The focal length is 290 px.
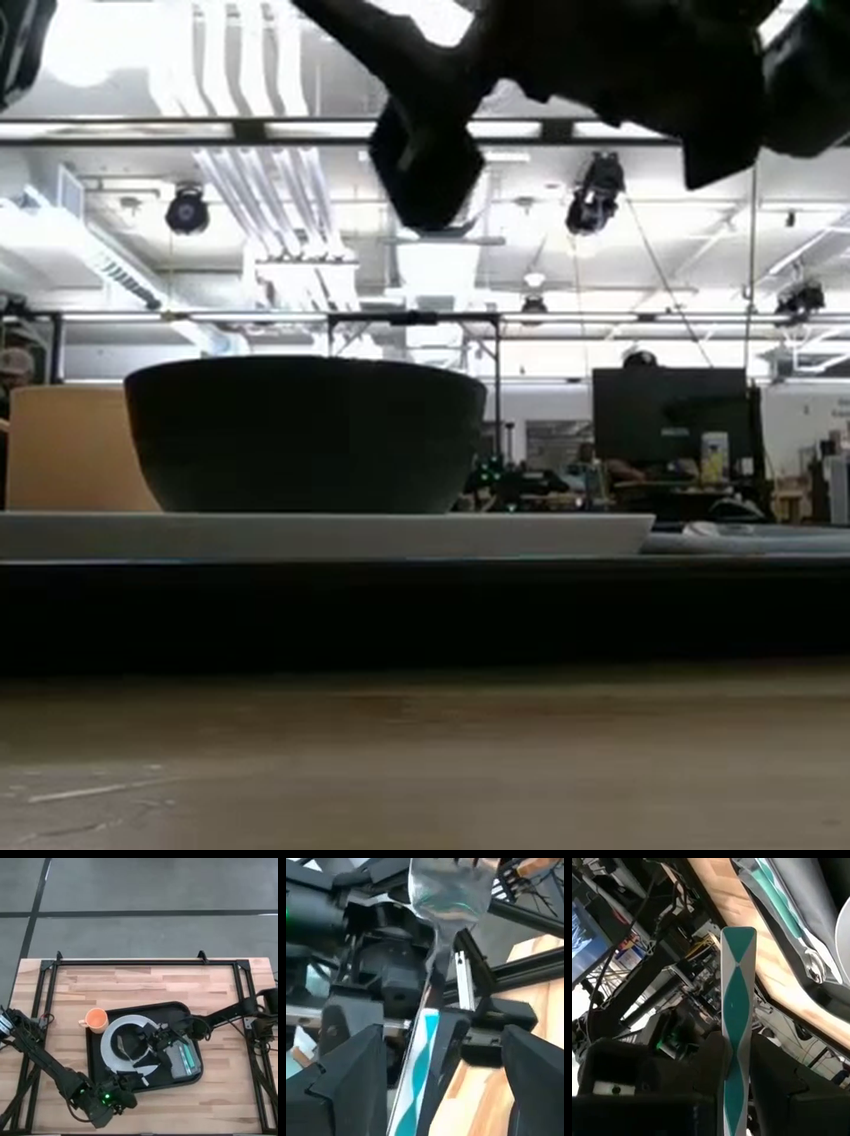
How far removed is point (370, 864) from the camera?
210 mm

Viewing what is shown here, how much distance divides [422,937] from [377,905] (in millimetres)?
42

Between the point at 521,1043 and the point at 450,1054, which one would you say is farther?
the point at 450,1054

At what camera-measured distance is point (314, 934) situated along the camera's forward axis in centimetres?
20.9

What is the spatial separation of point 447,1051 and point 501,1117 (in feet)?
0.773

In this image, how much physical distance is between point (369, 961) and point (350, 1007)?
0.162ft

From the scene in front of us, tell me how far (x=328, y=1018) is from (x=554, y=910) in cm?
157.9

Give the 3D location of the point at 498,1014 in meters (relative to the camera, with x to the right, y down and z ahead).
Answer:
(0.044, 0.010, 0.178)

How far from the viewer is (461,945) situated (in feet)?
1.755

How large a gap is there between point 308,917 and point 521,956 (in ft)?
1.640

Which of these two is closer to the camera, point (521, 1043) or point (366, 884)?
point (521, 1043)

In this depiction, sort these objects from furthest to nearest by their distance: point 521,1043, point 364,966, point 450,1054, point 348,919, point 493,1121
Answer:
point 493,1121 → point 348,919 → point 364,966 → point 450,1054 → point 521,1043

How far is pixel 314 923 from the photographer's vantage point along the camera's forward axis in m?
0.206

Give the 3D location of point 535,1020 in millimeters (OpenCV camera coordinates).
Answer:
(69, 15, 182)

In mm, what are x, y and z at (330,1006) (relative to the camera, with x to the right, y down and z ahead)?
(-48, 5, 147)

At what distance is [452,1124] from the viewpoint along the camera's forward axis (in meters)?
0.368

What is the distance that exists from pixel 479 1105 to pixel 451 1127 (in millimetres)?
44

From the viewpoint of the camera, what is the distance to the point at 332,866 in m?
4.295

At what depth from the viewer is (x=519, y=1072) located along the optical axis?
0.093m

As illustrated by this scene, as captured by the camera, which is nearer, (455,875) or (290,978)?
(455,875)

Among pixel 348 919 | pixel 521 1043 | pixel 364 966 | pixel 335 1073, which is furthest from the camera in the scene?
pixel 348 919

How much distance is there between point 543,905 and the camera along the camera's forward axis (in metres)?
1.514

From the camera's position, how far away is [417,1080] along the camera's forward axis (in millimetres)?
105
